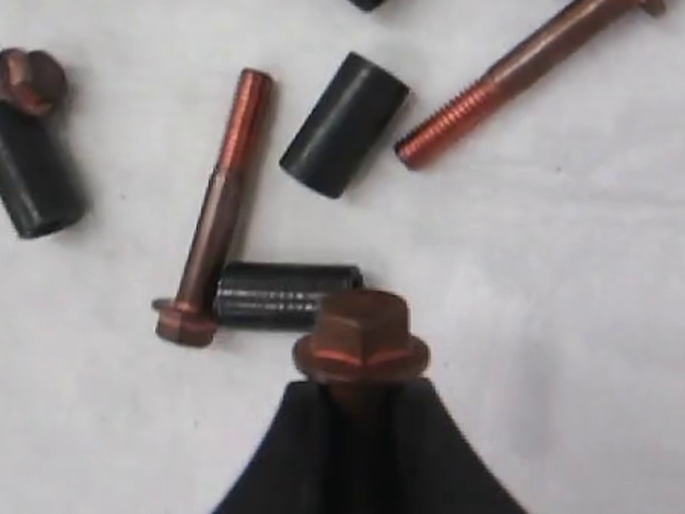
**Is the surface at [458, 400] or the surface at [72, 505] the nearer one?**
the surface at [458, 400]

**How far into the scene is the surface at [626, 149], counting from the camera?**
roughly 0.181 meters

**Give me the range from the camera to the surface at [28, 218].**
roughly 0.203 meters

